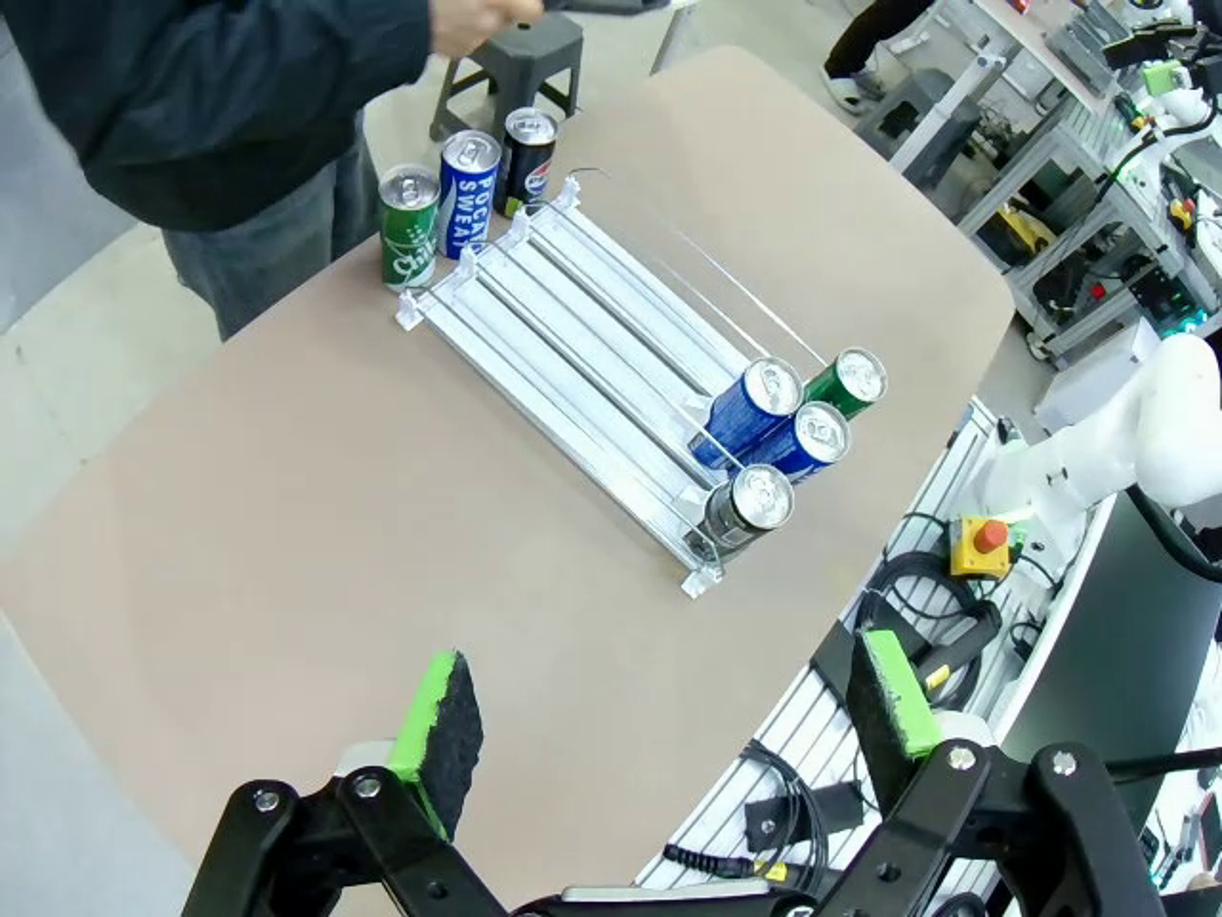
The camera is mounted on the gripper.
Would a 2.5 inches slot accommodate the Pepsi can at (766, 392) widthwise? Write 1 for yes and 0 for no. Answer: 1
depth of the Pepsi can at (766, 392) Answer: 21.1 inches.
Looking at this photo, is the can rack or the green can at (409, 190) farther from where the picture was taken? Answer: The can rack.
